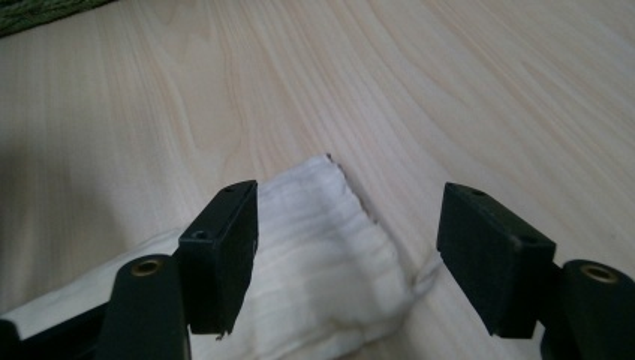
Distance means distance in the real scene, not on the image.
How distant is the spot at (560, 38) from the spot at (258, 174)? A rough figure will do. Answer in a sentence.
The actual distance between the spot at (258, 174) and the spot at (560, 38) is close to 0.20 m.

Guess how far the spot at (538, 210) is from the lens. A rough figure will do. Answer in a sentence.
In this image, the depth of the spot at (538, 210) is roughly 0.15 m.

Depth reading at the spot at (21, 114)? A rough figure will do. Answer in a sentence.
The spot at (21, 114) appears at a camera distance of 0.20 m.

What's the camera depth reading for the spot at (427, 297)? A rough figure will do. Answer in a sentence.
From where the picture was taken, the spot at (427, 297) is about 0.14 m away.

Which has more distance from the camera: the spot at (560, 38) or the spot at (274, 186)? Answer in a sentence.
Of the spot at (274, 186) and the spot at (560, 38), the more distant from the viewpoint is the spot at (560, 38).

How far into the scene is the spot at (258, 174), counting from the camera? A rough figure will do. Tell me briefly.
The spot at (258, 174) is at a depth of 0.17 m.

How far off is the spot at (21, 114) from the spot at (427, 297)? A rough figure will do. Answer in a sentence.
Measured point to point, the spot at (427, 297) and the spot at (21, 114) are 0.26 m apart.

